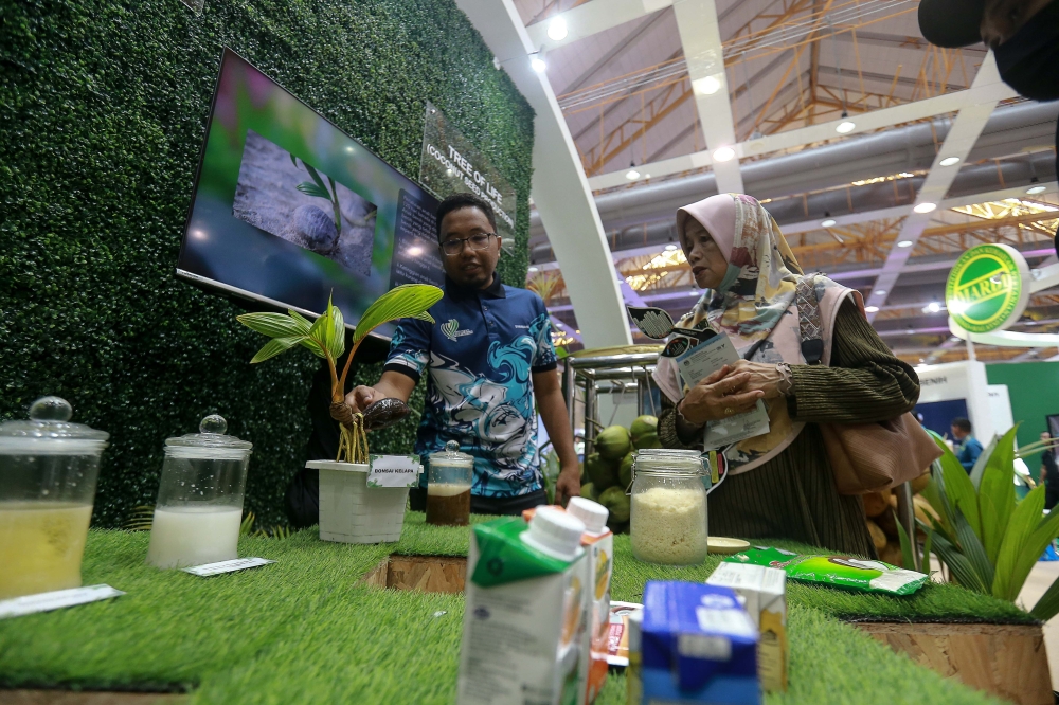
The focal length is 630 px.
To pick up the jar of white liquid located at column 199, row 498, how wide is it across?
5.0 inches or so.
With the gripper opened to 2 inches, will the white and blue package box located at column 697, row 646 fit between the fingers? Reply YES or NO.
NO
Looking at this picture, how long is the jar of white liquid located at column 199, row 498?
Somewhere around 9.1 inches.
Give the depth of the jar of white liquid located at column 199, row 498 relative to the camera.
Approximately 37.3 inches.
